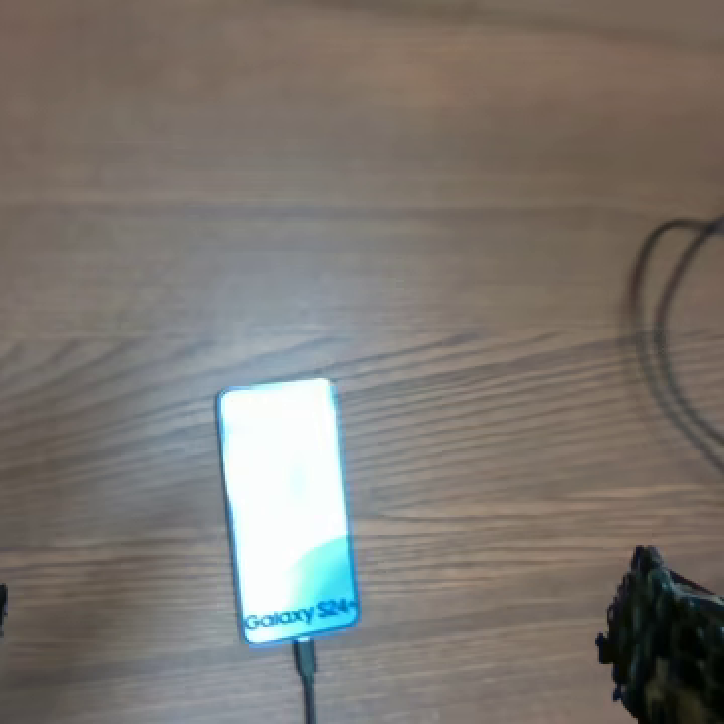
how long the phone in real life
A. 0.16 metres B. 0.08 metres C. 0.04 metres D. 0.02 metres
A
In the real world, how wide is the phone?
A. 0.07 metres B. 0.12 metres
A
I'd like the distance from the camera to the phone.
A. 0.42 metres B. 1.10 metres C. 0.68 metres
A
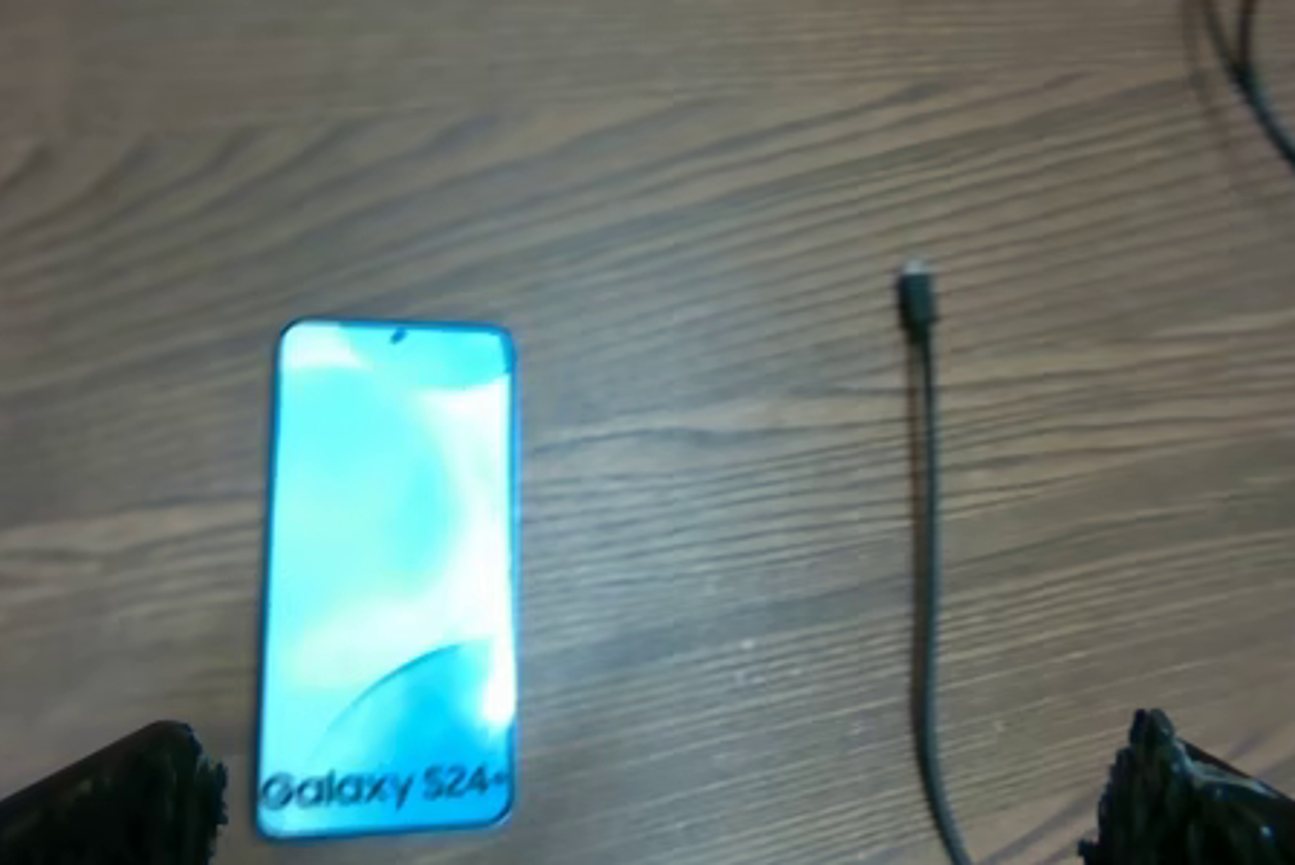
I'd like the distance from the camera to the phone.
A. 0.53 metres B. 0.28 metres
B
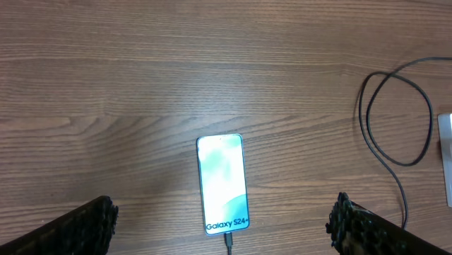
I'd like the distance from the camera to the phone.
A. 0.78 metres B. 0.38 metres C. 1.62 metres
B
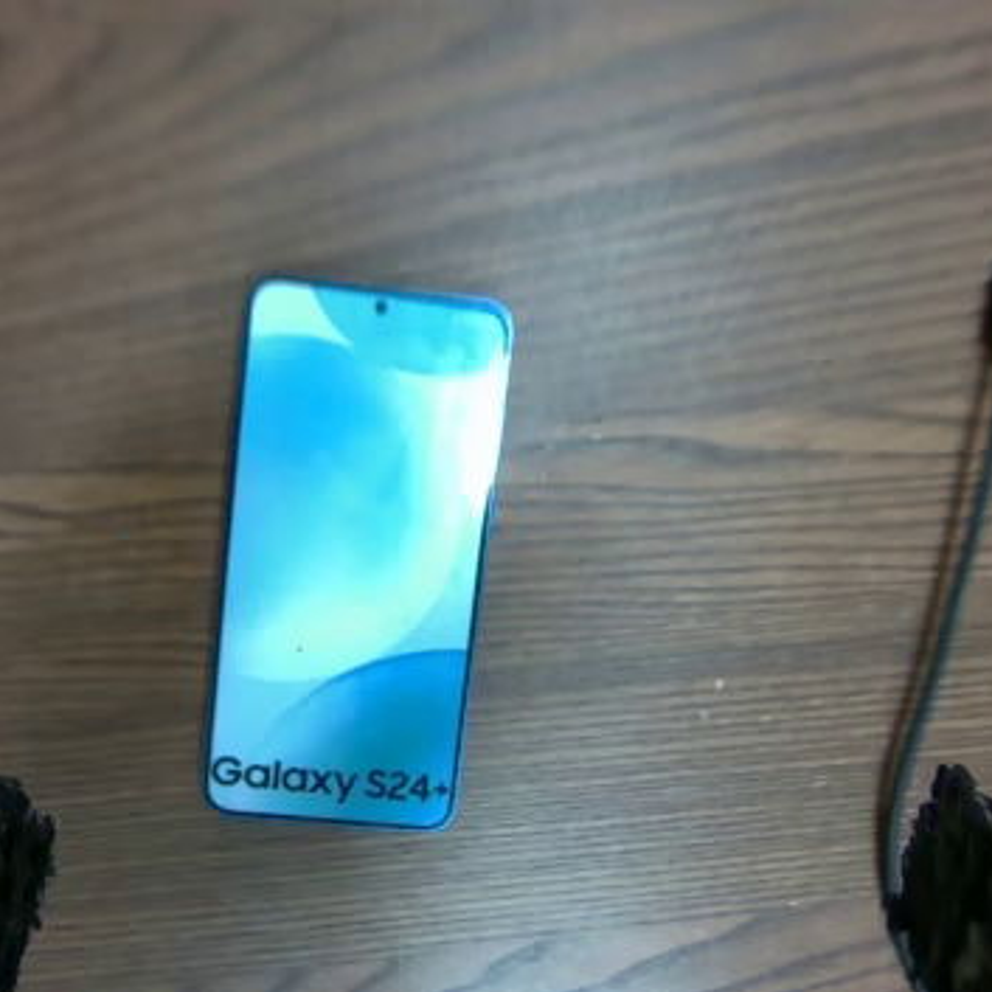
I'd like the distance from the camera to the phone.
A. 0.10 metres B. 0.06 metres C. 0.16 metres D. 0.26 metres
D
